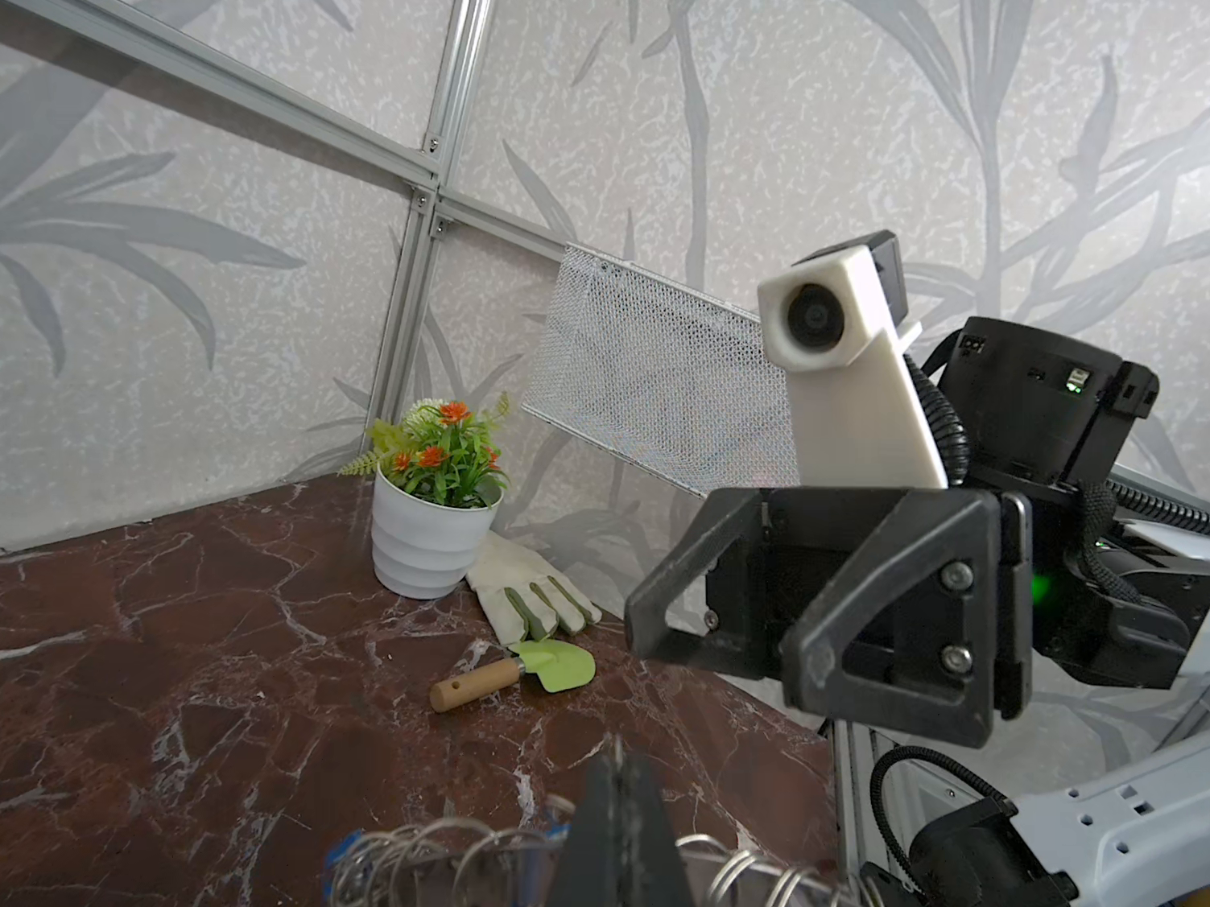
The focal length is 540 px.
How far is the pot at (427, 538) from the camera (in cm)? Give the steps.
Real span ≈ 10.6 cm
Edges: (372, 526), (477, 554)
Span in pixels = √((477 - 372)² + (554 - 526)²) = 109 px
Distance = focal length · real span / span in pixels = 540 · 10.6 / 109 = 52.5 cm
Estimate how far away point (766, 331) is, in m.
0.190
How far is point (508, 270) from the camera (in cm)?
72.2
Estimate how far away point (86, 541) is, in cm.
47.7
